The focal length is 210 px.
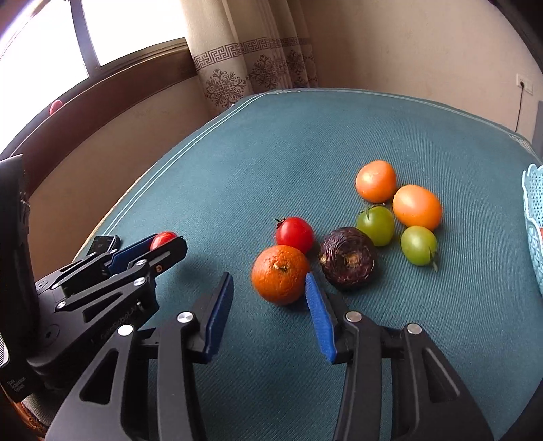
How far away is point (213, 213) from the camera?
21.7 cm

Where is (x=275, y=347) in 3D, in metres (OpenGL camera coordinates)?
(0.004, -0.082, -0.121)

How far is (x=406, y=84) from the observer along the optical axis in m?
0.873

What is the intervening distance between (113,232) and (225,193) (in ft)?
0.633

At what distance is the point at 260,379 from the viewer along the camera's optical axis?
0.356 ft

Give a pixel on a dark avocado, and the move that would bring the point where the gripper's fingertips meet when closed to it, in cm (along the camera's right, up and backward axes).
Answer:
(348, 258), offset (5.0, 1.4, 0.3)

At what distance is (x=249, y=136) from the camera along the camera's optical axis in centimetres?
31.5

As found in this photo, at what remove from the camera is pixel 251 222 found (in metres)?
0.196

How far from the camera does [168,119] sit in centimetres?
52.3

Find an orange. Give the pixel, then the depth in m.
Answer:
(280,274), 0.124 m

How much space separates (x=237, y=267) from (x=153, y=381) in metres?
0.124

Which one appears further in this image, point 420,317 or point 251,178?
point 251,178

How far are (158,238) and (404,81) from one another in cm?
147.7

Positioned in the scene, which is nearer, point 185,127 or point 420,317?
point 420,317

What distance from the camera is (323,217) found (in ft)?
0.591

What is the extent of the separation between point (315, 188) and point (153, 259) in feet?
0.531

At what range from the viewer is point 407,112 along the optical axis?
0.932 feet

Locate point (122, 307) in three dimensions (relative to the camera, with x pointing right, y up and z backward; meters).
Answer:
(-0.069, -0.039, -0.075)

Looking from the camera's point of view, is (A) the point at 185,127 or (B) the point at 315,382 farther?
(A) the point at 185,127
